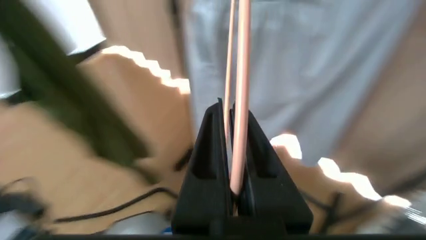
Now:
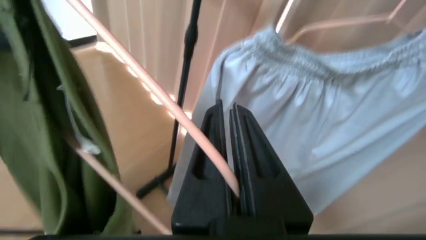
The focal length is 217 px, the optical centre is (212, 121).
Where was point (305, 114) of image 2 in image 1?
[285, 39]
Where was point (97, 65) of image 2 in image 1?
[111, 68]
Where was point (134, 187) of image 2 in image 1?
[173, 160]
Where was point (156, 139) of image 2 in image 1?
[178, 118]
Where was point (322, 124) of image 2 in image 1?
[304, 44]
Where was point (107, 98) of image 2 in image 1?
[127, 94]
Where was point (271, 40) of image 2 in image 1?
out of view
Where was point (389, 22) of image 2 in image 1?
out of view
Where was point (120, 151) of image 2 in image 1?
[151, 136]
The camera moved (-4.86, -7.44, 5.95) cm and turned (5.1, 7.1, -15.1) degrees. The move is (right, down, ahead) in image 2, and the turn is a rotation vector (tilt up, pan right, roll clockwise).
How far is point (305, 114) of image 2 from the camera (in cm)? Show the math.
Match in image 1: (285, 39)
Lens distortion: small
Without the rotation = (285, 39) rotated by (-5.1, -7.1, 15.1) degrees = (270, 80)
Parallax in x = 270 - 305 = -35 px
Pixels from centre = 270 - 212 = 58 px
Depth = (focal length · move right - pixels from centre · move ahead) / parallax = (217 · (-4.86) - 58 · 5.95) / (-35) = (-1054.62 - 345.1) / (-35) = -1399.72 / (-35) = 40.0 cm
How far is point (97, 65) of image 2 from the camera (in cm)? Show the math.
Match in image 1: (111, 68)
Lens distortion: small
Without the rotation = (111, 68) rotated by (-5.1, -7.1, 15.1) degrees = (95, 56)
Parallax in y = 56 - 65 = -9 px, too small to triangulate
Estimated depth ≈ 139.4 cm
